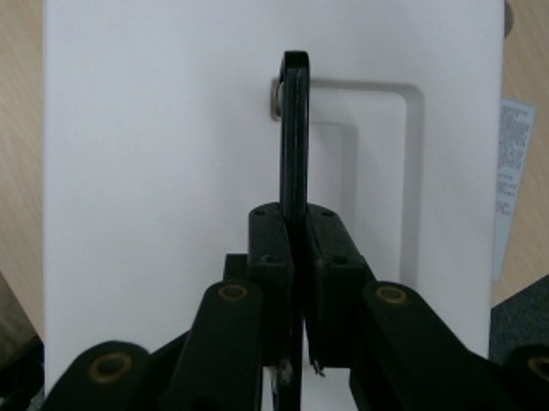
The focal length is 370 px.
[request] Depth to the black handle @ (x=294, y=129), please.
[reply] 10 centimetres, roughly.
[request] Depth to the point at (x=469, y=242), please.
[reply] 16 centimetres, roughly.
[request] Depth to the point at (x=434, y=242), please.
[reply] 16 centimetres, roughly.
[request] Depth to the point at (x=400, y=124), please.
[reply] 16 centimetres, roughly.
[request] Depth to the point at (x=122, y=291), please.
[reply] 16 centimetres, roughly.
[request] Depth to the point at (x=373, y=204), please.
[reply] 16 centimetres, roughly.
